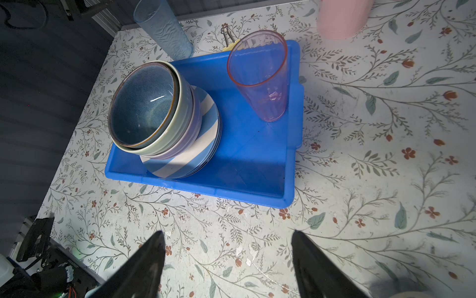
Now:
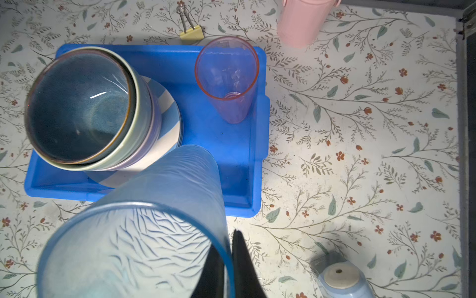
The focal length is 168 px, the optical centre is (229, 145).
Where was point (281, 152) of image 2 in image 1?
[324, 149]
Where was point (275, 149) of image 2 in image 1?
[317, 146]
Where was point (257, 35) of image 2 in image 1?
[295, 37]
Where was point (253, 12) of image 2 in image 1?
[291, 16]
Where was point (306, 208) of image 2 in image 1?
[360, 216]
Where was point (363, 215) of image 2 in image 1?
[456, 234]
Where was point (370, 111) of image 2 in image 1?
[453, 95]
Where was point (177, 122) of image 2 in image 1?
[215, 121]
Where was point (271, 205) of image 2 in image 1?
[314, 209]
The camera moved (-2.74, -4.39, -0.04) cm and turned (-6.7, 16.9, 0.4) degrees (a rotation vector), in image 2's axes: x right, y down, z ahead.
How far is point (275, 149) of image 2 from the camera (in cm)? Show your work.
Match in image 1: (317, 146)
Lens distortion: small
With the camera's turn undone = (317, 146) rotated by (6.7, -16.9, -0.4) degrees = (261, 127)
Shift in y = 127 - 149 = -22 px
Pixels from centre = 127 - 145 = -18 px
Depth = (focal length · move down - pixels from centre · move ahead) / shift = (168 · (-4.39) - (-18) · (-0.04)) / (-22) = (-737.52 - 0.72) / (-22) = -738.24 / (-22) = 33.6 cm
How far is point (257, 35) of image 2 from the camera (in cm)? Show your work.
Match in image 1: (295, 37)
Lens distortion: small, but non-square pixels can throw off triangulation
Estimated depth ≈ 37.9 cm
